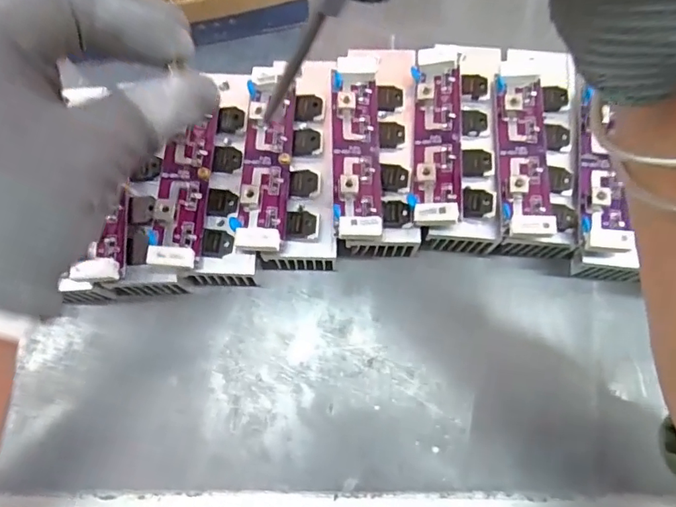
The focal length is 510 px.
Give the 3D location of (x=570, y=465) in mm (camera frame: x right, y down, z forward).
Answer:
(130, 118, 287)

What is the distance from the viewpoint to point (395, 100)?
0.306m

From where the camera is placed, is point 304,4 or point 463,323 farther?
point 304,4

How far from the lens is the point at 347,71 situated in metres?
0.295

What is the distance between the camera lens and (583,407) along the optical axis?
0.292 metres

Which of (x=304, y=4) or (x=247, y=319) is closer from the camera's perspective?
(x=247, y=319)

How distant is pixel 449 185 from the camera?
11.21 inches

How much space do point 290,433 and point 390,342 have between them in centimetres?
7.7

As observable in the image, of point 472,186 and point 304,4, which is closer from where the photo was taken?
point 472,186

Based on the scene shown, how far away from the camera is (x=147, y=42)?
0.183 metres

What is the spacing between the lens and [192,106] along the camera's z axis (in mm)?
192

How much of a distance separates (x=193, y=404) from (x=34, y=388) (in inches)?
3.56

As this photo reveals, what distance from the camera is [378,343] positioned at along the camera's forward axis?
0.303 metres

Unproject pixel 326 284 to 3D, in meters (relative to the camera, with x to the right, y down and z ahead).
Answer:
(-0.007, 0.019, 0.311)

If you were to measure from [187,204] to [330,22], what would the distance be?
0.168 m

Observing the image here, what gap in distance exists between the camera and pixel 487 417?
0.970 feet

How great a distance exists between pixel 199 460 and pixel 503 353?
186 mm

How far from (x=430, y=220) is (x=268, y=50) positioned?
7.01 inches

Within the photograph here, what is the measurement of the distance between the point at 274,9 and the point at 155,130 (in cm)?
19.3

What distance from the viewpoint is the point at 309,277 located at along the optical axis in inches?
12.27

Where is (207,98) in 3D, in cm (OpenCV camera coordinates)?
(-4.9, -5.8, 19.3)
